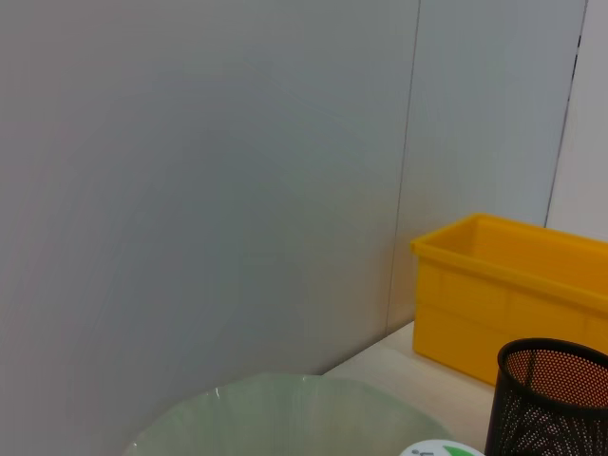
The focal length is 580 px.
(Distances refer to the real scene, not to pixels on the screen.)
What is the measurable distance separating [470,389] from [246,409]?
22.3cm

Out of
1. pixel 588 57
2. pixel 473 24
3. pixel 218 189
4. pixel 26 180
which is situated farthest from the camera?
pixel 588 57

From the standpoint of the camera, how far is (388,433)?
0.404 m

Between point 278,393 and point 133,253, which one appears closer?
point 133,253

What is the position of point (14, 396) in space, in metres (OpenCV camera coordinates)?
(-0.159, 0.094, 0.330)

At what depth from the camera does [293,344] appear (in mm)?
505

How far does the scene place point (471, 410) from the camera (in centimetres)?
49.8

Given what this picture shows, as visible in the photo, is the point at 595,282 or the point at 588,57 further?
the point at 588,57

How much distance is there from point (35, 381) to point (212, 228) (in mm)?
144

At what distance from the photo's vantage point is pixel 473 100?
0.628 m

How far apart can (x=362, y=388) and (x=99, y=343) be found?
0.186 m

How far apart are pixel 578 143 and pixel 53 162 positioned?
0.743 meters

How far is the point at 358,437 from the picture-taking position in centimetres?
41.1

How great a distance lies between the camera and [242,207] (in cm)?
41.9

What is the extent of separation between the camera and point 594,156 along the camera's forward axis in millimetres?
818

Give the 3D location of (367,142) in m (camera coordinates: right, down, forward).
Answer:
(0.061, -0.077, 0.509)

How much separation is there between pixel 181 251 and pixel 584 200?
26.30 inches

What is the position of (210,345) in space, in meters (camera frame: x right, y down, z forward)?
(-0.065, 0.085, 0.432)

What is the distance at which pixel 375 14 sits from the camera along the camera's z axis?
1.557 feet

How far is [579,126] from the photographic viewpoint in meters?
0.822

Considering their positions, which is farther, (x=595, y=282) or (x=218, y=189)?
(x=595, y=282)

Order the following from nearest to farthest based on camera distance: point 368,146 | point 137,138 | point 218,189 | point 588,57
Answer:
point 137,138 → point 218,189 → point 368,146 → point 588,57
